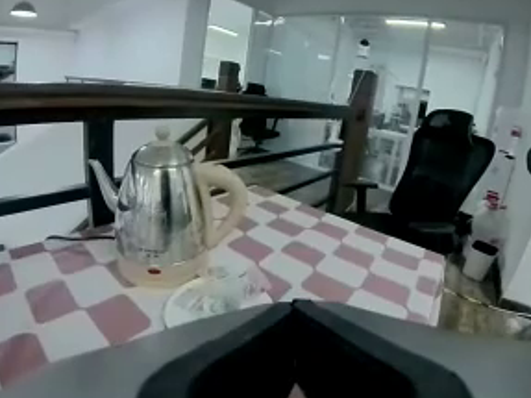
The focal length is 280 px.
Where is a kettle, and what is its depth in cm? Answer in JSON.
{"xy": [163, 226], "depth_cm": 38.3}
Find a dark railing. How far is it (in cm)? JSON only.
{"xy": [204, 104], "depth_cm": 76.8}
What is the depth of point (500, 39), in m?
2.720
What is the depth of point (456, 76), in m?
3.119
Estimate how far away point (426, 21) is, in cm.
310.8
